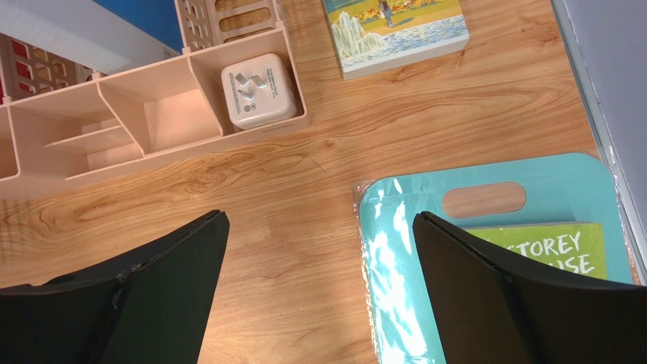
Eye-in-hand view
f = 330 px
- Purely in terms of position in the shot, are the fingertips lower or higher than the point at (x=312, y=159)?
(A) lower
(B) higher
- (A)
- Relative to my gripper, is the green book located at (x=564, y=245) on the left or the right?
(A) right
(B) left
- (A)
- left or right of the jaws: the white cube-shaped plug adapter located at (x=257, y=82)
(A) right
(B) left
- (B)
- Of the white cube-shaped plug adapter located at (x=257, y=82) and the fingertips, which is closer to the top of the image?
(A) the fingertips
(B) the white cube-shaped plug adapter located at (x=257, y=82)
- (B)
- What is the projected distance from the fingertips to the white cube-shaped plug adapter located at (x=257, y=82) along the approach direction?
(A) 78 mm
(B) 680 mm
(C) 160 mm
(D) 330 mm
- (C)
